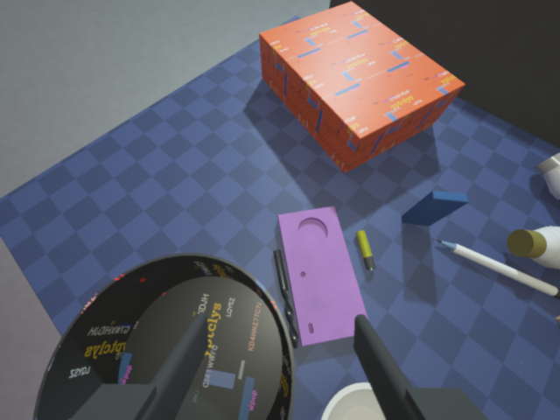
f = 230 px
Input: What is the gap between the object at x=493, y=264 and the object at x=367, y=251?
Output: about 0.081 m
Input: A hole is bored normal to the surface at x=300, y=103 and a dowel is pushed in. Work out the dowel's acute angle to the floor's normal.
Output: about 90°
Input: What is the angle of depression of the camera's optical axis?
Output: about 65°
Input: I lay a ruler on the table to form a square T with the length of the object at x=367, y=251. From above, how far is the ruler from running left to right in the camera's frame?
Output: about 9°
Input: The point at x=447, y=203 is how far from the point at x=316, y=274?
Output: about 0.150 m
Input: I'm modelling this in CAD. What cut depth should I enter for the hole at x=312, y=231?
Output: about 0.005 m
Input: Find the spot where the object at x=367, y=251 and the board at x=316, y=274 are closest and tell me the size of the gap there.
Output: about 0.017 m
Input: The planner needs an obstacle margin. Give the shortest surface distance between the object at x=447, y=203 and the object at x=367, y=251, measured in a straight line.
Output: about 0.051 m
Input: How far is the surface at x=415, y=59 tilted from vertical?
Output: about 90°
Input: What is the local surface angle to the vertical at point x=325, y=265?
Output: about 90°
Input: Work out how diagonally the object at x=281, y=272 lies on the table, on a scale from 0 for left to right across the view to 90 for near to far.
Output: about 79°
